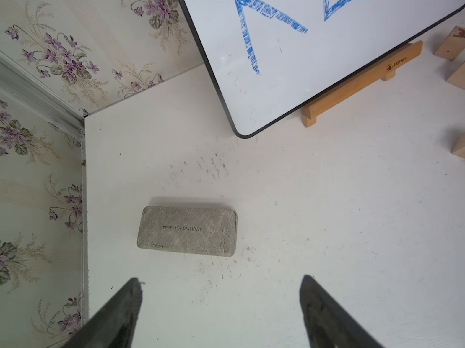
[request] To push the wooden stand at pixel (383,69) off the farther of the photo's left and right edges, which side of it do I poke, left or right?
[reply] right
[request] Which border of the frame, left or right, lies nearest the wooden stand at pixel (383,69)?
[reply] right
